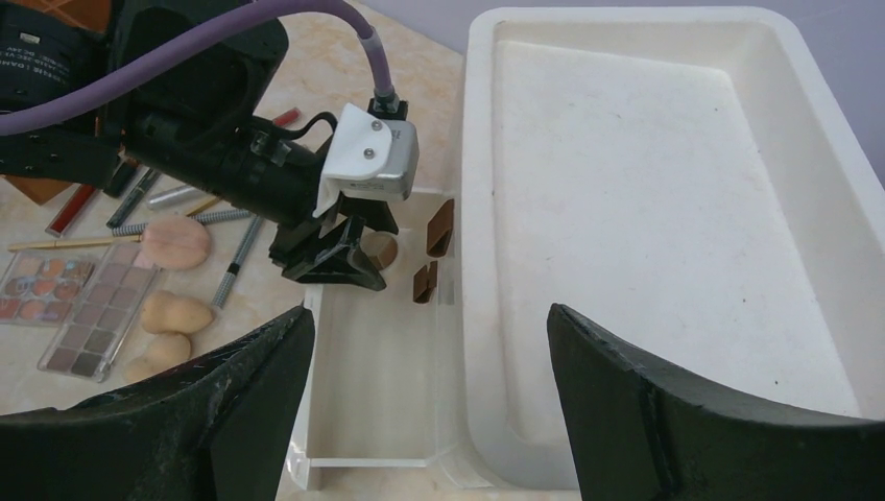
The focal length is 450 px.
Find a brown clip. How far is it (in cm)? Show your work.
Position in the image: (428, 273)
Endpoints: (425, 265), (425, 303)
Span in pixels = 303 - 265 = 38 px
Real span ≈ 2.9 cm
Depth = focal length × real span / span in pixels = 450 × 2.9 / 38 = 34.3 cm
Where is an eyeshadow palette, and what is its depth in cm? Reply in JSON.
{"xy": [87, 341], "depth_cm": 39.6}
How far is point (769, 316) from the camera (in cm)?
21.8
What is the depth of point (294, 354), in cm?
12.8
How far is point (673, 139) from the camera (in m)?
0.27
